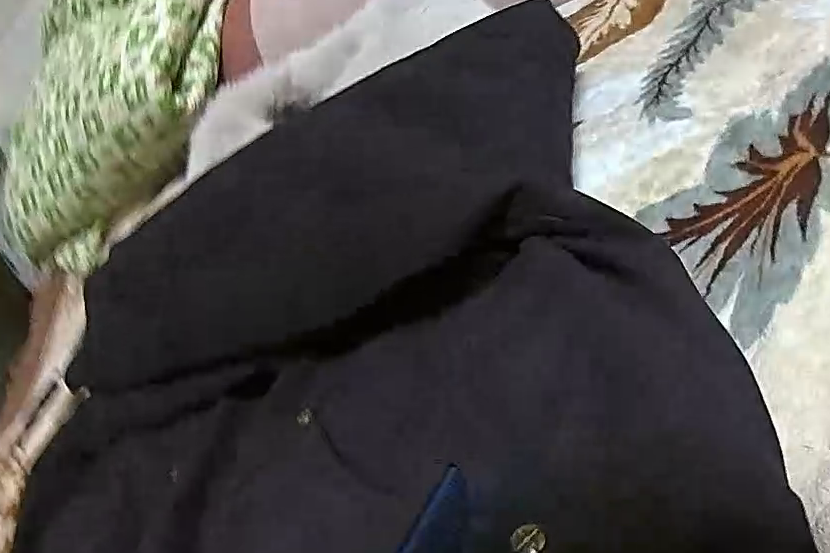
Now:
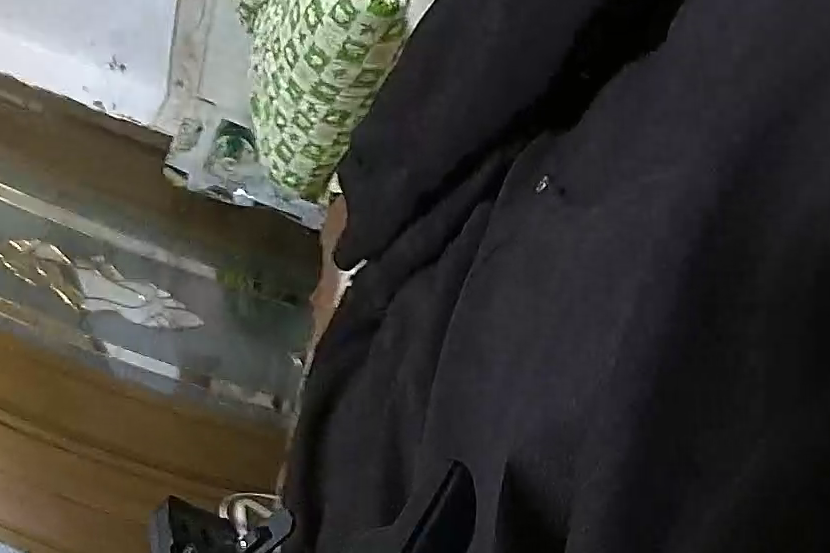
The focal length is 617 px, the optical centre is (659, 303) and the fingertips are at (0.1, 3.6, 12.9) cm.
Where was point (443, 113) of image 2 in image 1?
[218, 294]
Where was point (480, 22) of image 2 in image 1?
[277, 225]
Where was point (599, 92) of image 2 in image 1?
[370, 340]
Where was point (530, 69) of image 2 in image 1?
[316, 300]
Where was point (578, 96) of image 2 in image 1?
[348, 334]
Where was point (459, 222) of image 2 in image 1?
[201, 404]
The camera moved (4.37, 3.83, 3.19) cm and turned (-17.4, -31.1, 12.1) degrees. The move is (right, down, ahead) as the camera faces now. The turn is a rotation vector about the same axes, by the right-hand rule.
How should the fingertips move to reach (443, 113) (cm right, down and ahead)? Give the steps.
Same point in image 1: (218, 294)
Lens distortion: too large to triangulate
Depth by eye ~ 30.2 cm
Right of the camera ~ -11.5 cm
Down from the camera ~ -10.1 cm
From the fingertips = (right, down, depth) - fingertips = (-11.5, -10.1, 30.2) - (0.1, 3.6, 12.9) = (-11.6, -13.7, 17.3) cm
Between the fingers? no
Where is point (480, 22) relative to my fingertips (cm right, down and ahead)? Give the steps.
Same point in image 1: (277, 225)
Lens distortion: too large to triangulate
Depth by eye ~ 26.9 cm
Right of the camera ~ -8.7 cm
Down from the camera ~ -13.7 cm
From the fingertips = (right, down, depth) - fingertips = (-8.7, -13.7, 26.9) - (0.1, 3.6, 12.9) = (-8.8, -17.3, 14.0) cm
Between the fingers? no
